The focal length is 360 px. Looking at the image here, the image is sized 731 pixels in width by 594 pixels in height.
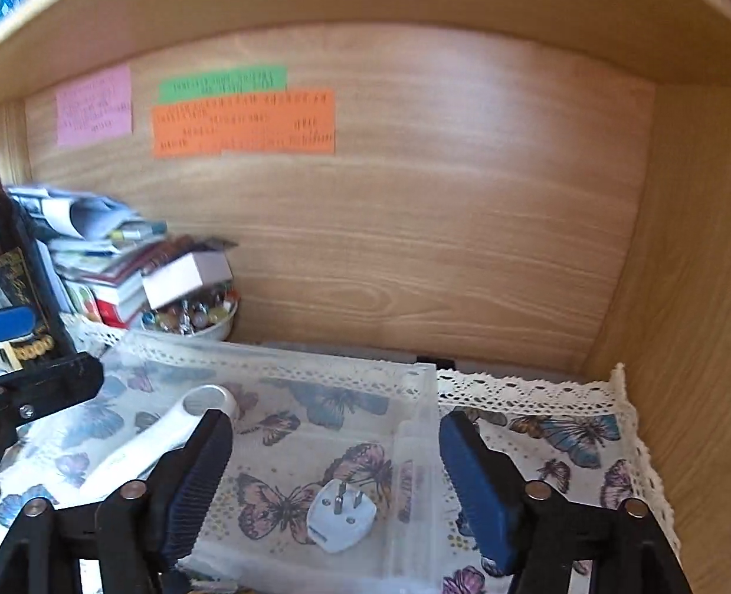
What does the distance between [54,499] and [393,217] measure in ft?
1.292

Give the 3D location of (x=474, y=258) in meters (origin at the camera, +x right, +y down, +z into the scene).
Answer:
(0.109, -0.040, 0.352)

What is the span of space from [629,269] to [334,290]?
0.320 meters

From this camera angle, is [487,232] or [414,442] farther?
[487,232]

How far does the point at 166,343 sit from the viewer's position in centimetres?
31.1

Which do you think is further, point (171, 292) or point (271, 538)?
point (171, 292)

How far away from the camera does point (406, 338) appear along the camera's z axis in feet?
1.324

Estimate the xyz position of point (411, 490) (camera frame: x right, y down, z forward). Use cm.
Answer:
(3.6, 13.9, 23.7)

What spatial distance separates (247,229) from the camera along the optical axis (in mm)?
370

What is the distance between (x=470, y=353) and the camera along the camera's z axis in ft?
1.310

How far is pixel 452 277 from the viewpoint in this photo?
36.6cm

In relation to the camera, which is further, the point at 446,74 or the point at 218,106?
the point at 218,106

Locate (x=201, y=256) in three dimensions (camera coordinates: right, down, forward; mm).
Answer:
(-160, -42, 332)

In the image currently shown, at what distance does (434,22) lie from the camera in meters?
0.242

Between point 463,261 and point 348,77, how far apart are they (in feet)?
0.680

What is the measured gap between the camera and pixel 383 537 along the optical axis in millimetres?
202

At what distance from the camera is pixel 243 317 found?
1.361ft

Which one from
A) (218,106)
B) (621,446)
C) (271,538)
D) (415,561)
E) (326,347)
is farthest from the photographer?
(326,347)

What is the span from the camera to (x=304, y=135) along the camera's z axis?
1.043ft

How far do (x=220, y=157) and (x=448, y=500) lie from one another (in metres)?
0.373

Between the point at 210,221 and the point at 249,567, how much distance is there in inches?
13.24

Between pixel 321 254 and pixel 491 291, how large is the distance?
7.10 inches

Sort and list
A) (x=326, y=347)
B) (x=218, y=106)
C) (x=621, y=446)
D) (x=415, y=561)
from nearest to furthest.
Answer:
(x=415, y=561)
(x=621, y=446)
(x=218, y=106)
(x=326, y=347)
